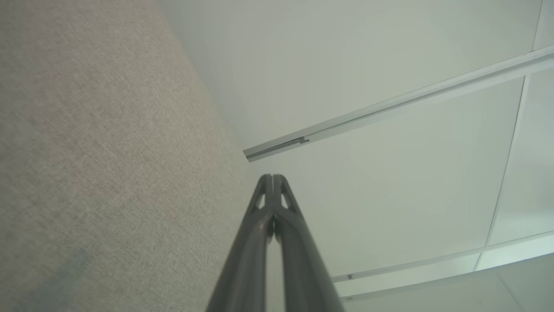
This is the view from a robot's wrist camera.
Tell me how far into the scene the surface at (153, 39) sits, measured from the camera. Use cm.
27.9
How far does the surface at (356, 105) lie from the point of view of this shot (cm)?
73.0
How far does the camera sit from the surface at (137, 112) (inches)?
8.1
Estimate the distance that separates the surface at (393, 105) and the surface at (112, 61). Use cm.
76.5
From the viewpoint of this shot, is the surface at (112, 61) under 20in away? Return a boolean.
True
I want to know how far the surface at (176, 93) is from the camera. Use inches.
11.2
